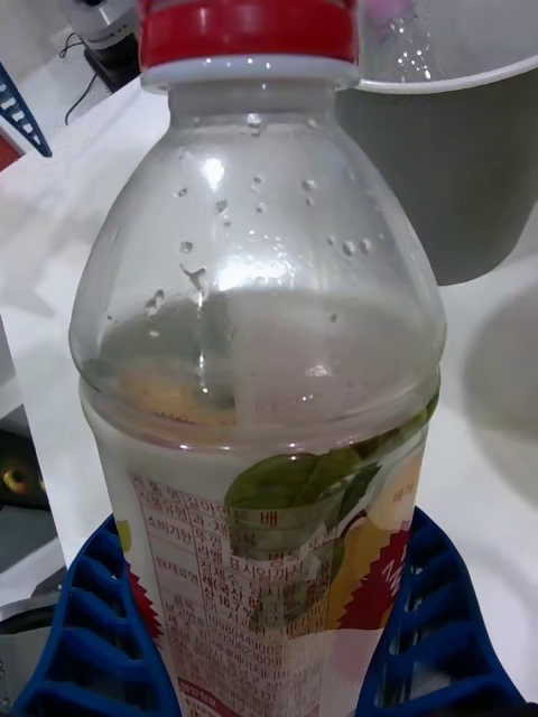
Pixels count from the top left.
the spot at pixel 101,156 depth (millimeters) = 685
Euclidean distance the gray bin located at 470,156 to the spot at pixel 101,156 (millimeters) = 594
measured depth of the spot at pixel 488,468 (millimeters) = 347
